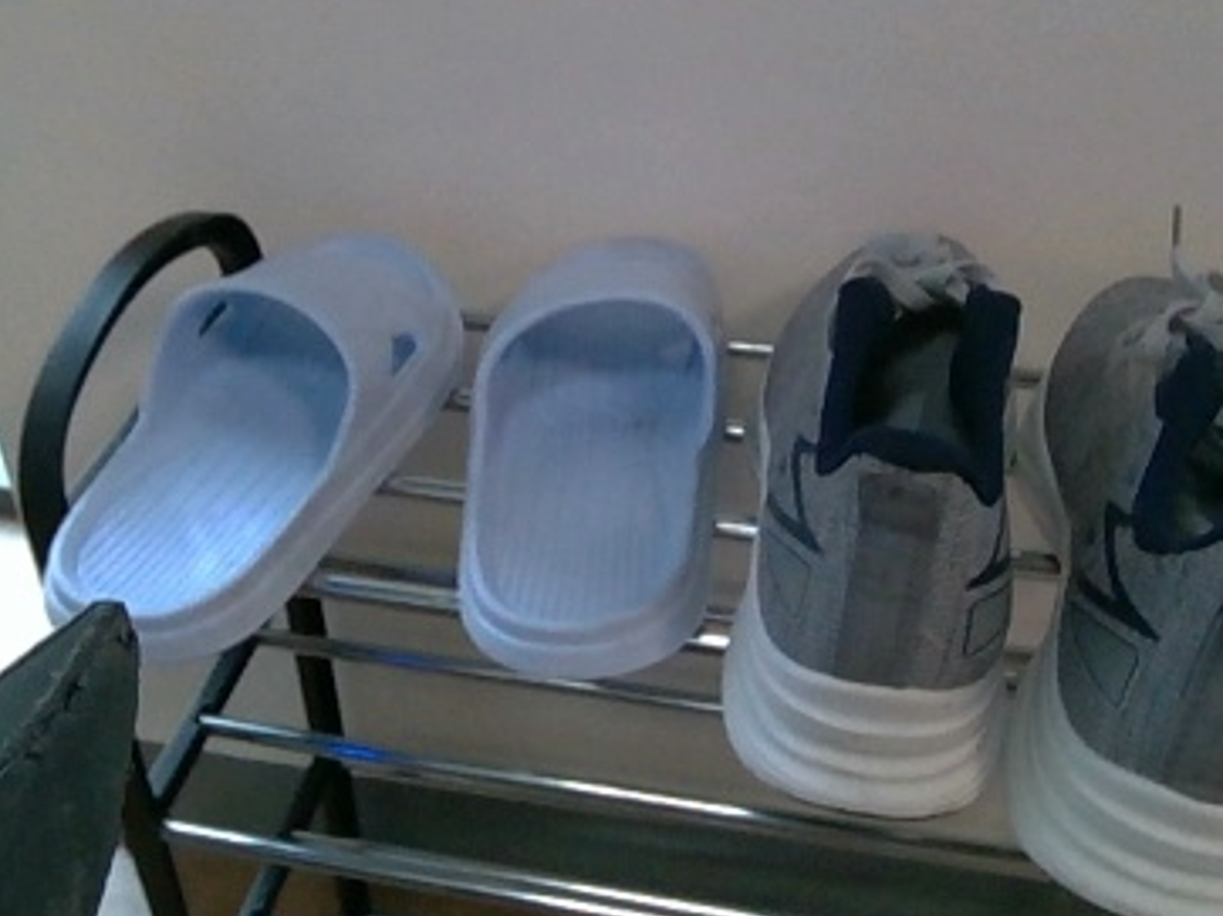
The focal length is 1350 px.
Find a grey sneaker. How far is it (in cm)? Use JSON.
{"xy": [866, 660], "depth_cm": 35.9}
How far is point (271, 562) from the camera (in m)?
0.418
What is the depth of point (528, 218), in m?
0.623
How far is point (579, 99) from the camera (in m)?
0.587
